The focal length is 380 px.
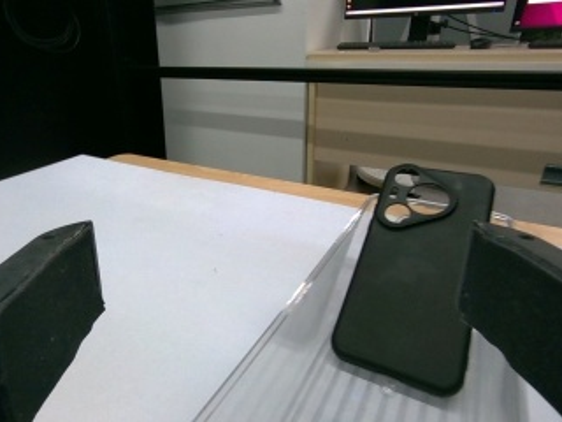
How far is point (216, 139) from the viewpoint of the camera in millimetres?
1786

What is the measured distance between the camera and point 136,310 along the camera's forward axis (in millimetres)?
293

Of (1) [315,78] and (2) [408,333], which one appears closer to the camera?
(2) [408,333]

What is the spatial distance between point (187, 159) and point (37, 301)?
191.5 centimetres

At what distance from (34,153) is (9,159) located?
0.094 m

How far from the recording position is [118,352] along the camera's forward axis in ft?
0.829

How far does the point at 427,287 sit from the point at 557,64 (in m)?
1.215

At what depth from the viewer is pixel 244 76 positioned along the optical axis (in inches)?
49.50

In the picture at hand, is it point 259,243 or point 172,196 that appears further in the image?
point 172,196

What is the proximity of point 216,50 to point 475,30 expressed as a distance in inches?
43.25

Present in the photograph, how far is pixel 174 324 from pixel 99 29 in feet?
5.001

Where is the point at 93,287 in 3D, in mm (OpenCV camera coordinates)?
(-44, 18, 86)

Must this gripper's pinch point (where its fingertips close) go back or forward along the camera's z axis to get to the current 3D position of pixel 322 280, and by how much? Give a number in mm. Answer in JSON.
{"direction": "forward", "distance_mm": 120}

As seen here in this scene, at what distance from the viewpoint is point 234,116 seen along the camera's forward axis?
5.568ft

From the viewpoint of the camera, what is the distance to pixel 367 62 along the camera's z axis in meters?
1.350

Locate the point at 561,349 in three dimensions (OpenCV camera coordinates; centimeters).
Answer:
(4.9, 2.4, 7.2)

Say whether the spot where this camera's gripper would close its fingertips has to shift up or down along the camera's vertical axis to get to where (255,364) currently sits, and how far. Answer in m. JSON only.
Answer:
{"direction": "down", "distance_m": 0.060}

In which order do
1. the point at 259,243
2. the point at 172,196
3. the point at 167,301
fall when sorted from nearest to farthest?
the point at 167,301
the point at 259,243
the point at 172,196

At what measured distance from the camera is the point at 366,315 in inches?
10.00

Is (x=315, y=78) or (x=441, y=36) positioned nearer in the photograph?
(x=315, y=78)

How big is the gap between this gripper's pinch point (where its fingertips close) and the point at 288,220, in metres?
0.331

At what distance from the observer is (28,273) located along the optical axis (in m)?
0.064

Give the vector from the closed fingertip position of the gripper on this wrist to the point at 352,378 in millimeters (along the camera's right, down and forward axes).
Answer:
(45, 96, 126)

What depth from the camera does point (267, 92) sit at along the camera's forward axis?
1586 millimetres

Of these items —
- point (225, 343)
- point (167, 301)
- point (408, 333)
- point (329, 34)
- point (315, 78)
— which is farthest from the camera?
point (329, 34)

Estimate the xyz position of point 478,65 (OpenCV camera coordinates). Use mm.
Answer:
(605, -447, 1236)

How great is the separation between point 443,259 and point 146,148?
1590 millimetres
